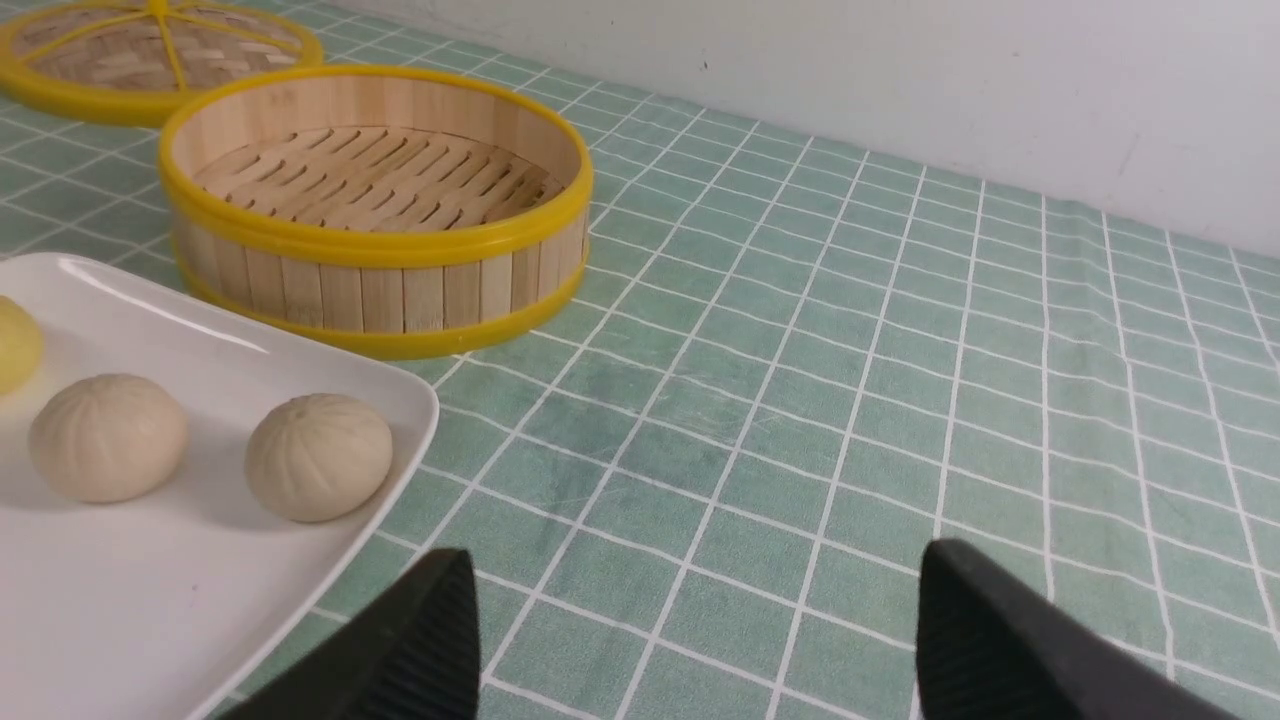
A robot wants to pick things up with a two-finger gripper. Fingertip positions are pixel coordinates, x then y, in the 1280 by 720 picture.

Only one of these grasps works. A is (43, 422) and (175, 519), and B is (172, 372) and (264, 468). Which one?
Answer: A

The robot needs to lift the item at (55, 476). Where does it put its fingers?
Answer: [[22, 489], [206, 419]]

